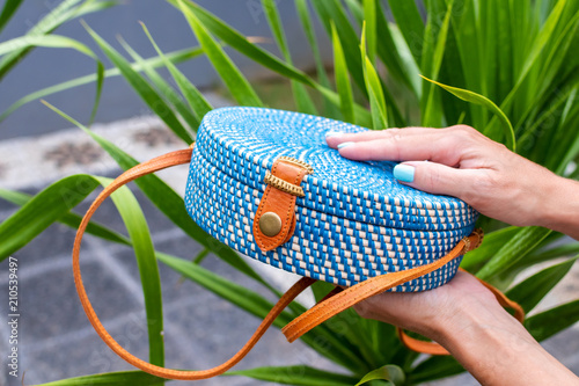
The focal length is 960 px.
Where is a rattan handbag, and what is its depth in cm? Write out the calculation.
Position in the image: (306, 218)
Endpoints: (111, 183), (521, 312)
Size in the image = √((521 − 111)² + (312 − 183)²) = 430 px
True size ≈ 29.4 cm
Depth = focal length × true size ÷ size in the image = 960 × 29.4 ÷ 430 = 65.6 cm
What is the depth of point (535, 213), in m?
0.701
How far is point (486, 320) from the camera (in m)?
0.693
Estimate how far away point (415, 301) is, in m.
0.699
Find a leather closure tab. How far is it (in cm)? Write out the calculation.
Position in the image: (279, 203)
Endpoints: (264, 252), (293, 159)
Size in the image = √((293 − 264)² + (252 − 159)²) = 97 px
True size ≈ 6.5 cm
Depth = focal length × true size ÷ size in the image = 960 × 6.5 ÷ 97 = 64.3 cm
